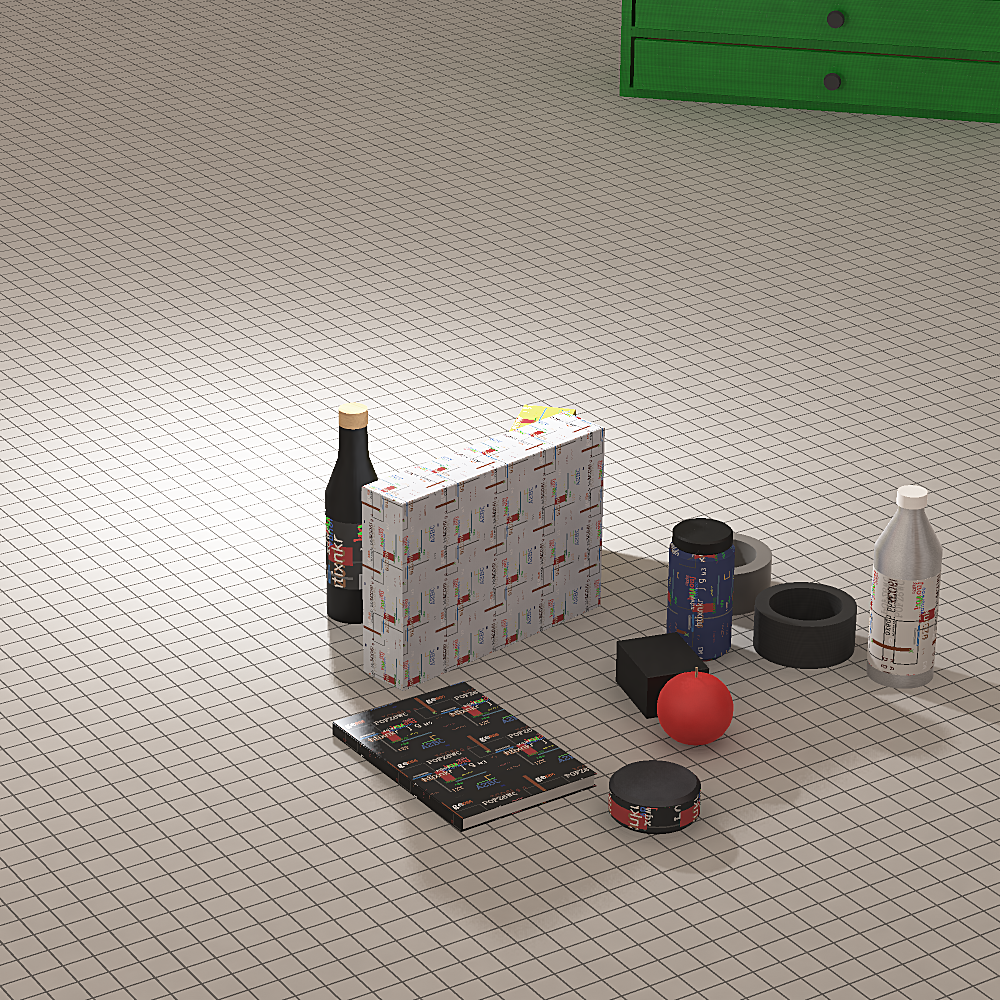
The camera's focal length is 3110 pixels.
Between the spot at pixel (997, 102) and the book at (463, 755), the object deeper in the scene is the spot at pixel (997, 102).
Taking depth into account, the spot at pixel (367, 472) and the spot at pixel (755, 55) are 6.3 ft apart.
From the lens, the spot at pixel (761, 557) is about 10.8 ft away.
